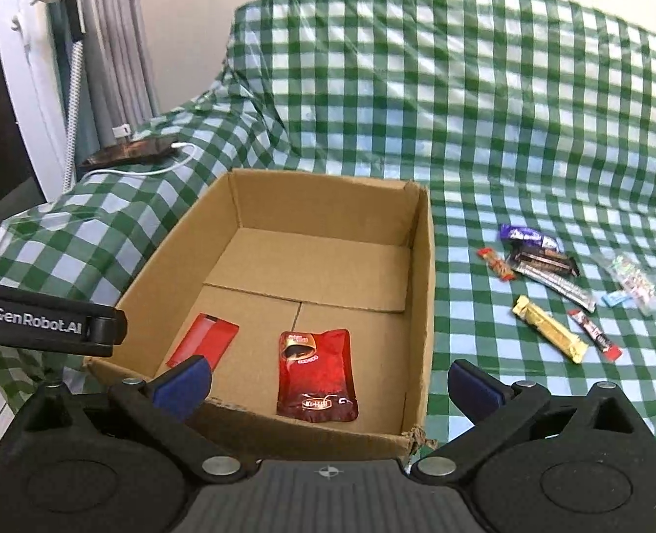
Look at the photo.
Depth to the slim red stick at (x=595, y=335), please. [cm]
Approximately 40 centimeters
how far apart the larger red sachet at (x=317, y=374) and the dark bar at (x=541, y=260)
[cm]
Approximately 39 centimeters
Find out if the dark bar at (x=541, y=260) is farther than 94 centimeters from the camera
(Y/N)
N
